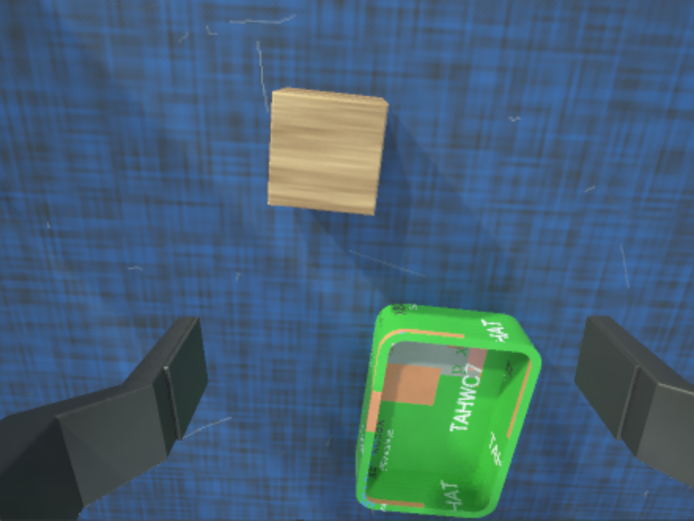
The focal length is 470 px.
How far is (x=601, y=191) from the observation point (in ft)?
0.624

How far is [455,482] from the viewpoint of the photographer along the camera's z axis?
240 millimetres

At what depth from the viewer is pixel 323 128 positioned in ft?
0.482

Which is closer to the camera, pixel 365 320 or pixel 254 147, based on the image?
pixel 254 147

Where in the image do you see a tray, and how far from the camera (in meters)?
(442, 410), 0.229 meters

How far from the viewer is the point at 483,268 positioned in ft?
0.668

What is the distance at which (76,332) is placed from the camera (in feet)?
0.715

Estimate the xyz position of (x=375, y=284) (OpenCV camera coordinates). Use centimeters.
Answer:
(1.2, 1.0, 20.7)

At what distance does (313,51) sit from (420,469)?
0.205 m

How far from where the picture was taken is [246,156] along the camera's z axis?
0.186 metres

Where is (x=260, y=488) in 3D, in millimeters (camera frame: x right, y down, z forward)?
(-47, 123, 254)

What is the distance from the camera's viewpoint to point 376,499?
0.225 m

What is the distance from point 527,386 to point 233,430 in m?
0.144

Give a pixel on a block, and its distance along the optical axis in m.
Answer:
(326, 150), 0.149 m

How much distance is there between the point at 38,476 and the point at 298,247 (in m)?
0.134

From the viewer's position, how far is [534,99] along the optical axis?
0.177 m

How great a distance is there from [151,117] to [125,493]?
202 mm
